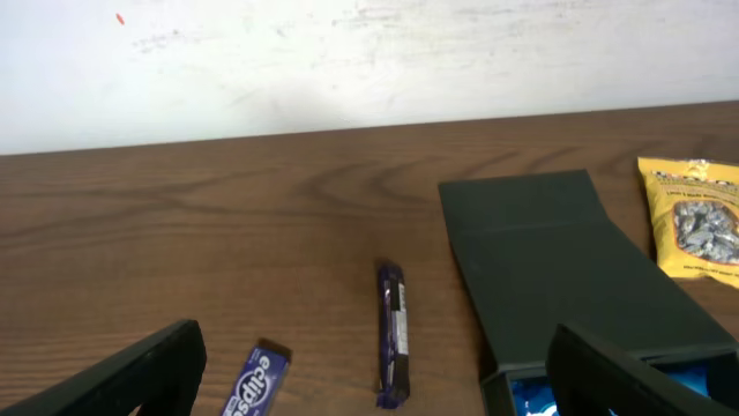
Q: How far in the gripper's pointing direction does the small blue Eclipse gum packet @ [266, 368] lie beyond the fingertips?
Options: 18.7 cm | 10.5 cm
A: 18.7 cm
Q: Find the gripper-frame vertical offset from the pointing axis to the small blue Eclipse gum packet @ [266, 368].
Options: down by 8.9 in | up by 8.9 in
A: down by 8.9 in
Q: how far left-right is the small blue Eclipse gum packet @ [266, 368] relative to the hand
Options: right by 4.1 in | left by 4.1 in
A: left by 4.1 in
